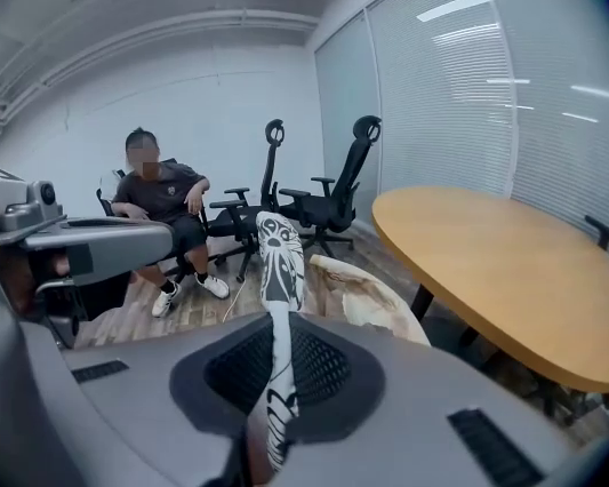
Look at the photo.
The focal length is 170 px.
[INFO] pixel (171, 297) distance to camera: 38.1 in.
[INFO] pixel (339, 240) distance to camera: 63.4 in.
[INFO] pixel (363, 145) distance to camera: 37.2 in.
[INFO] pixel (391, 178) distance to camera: 56.5 in.
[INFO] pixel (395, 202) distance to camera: 20.8 in.
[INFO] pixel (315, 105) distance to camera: 79.9 in.
